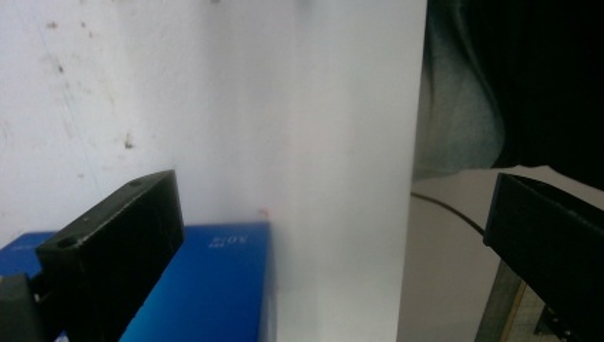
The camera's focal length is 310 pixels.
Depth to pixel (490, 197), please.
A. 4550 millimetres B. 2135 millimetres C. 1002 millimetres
C
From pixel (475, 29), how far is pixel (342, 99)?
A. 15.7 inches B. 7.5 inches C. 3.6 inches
B
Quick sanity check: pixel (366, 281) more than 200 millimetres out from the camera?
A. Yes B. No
A
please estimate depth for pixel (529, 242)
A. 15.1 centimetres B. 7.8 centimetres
B
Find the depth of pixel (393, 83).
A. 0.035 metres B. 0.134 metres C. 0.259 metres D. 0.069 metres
C
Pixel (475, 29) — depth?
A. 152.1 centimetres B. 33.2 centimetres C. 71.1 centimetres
B
